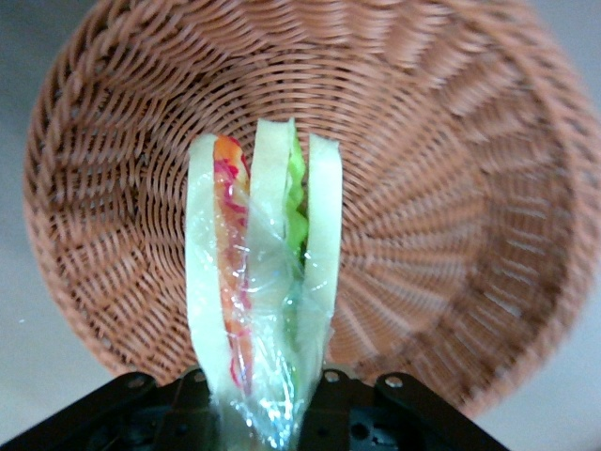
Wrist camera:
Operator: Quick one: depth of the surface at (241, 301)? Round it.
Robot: 0.11 m
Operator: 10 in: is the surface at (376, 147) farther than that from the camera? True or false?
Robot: False
